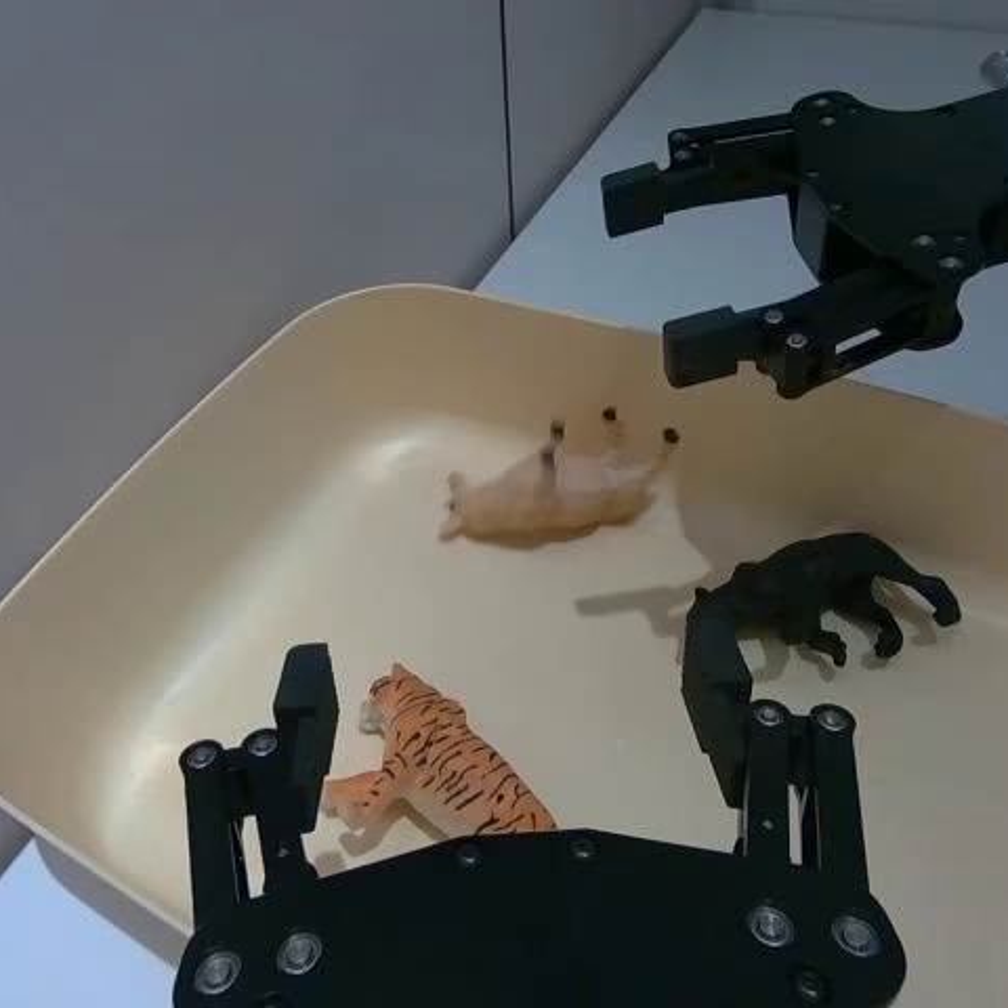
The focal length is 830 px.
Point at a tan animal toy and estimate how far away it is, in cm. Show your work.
Pixel: (553, 492)
Edge pixels: (449, 498), (671, 453)
Span in pixels = √((671 - 449)² + (498 - 453)²) = 227 px
Physical span ≈ 9.7 cm
Distance = focal length · physical span / span in pixels = 830 · 9.7 / 227 = 35.5 cm
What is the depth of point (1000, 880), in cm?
25.0
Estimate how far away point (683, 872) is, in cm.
11.4
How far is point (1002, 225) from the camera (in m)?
0.21
